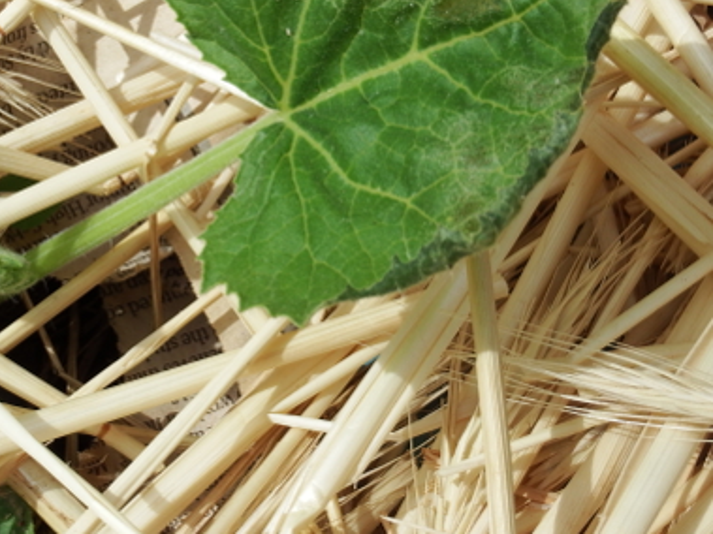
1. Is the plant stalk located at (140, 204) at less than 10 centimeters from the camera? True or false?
False.
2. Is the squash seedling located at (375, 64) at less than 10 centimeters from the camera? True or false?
False.
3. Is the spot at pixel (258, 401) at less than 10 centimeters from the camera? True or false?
False.
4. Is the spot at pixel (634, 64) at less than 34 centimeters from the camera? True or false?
True.
